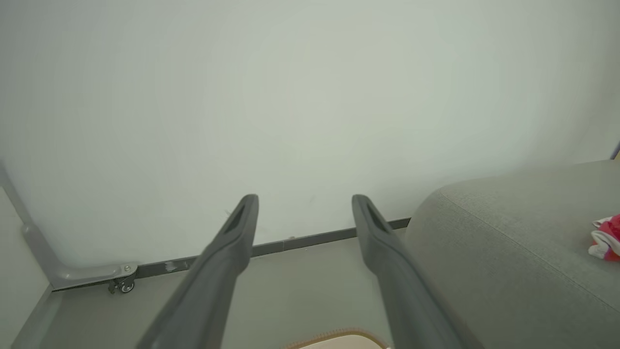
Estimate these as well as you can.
Question: Tell me how much more distant pixel (120, 185) is than pixel (548, 245). Measure in centimetres. Return JSON.
Answer: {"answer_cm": 20.5}

Question: Tell me how much more distant pixel (544, 87) is than pixel (306, 148). Measure in centimetres. Return JSON.
Answer: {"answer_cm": 19.1}

Question: Tell me how much more distant pixel (155, 255) is than pixel (334, 36). Measure in centimetres. Return JSON.
Answer: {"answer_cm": 11.8}

Question: How far into the scene is pixel (143, 142), counting from the camera in centimetres? Return JSON.
Answer: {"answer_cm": 59.1}

